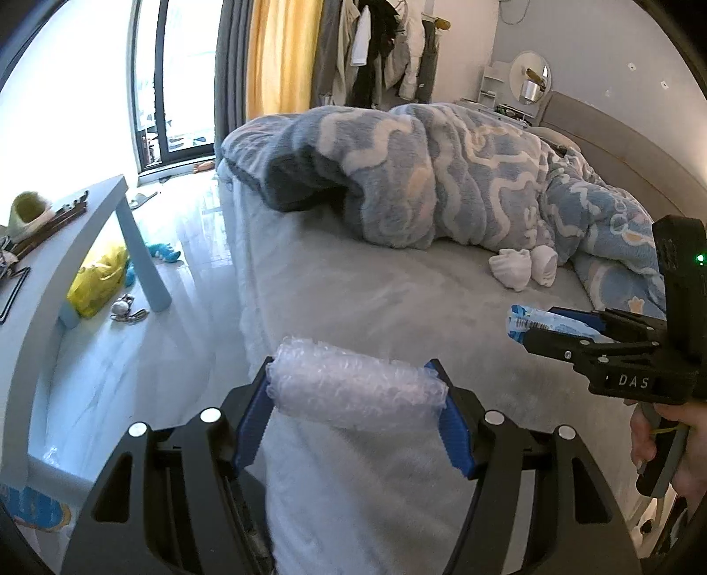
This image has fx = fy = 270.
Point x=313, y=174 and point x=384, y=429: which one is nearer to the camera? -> Point x=384, y=429.
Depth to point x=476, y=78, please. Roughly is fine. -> 171 cm.
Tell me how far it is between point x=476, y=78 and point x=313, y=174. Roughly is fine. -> 263 cm.
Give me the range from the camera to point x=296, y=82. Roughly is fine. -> 126 cm.
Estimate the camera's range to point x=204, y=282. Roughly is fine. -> 86 cm.
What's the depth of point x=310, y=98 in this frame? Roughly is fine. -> 139 cm.
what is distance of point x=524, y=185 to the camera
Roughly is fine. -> 33 cm.
